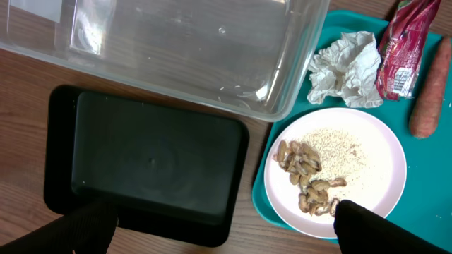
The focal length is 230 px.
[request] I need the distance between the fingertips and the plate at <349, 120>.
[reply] 26.8 cm
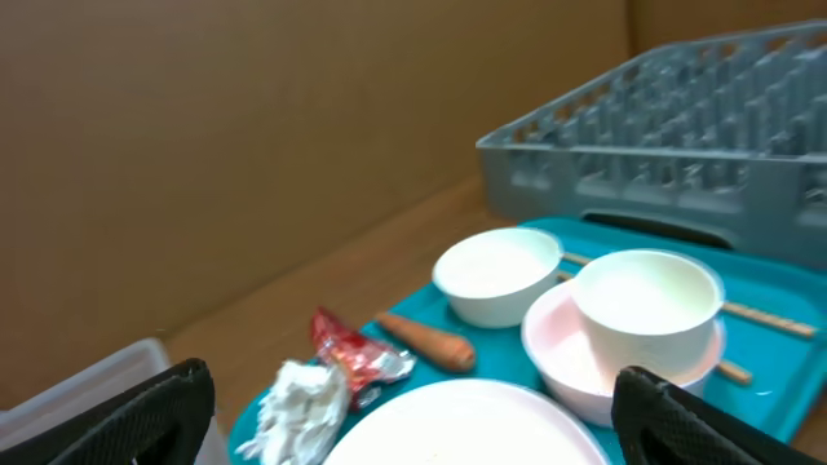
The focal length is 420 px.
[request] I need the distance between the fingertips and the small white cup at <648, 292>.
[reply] 21.8 cm
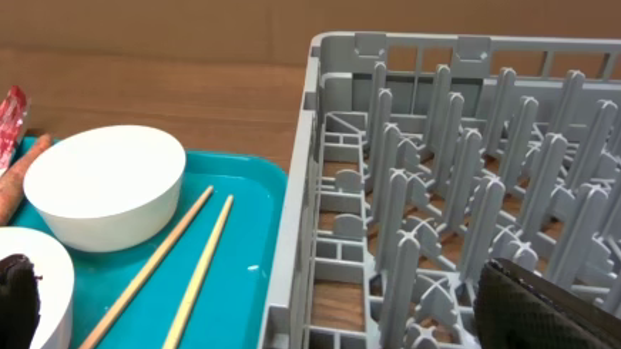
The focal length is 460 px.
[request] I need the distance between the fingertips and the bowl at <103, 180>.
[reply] 31.8 cm
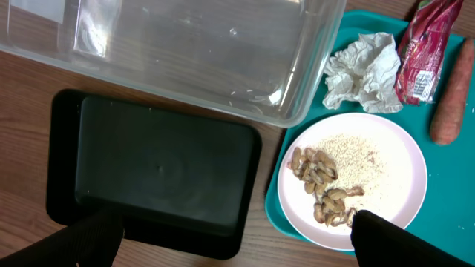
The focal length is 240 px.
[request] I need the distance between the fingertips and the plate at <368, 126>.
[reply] 27.0 cm
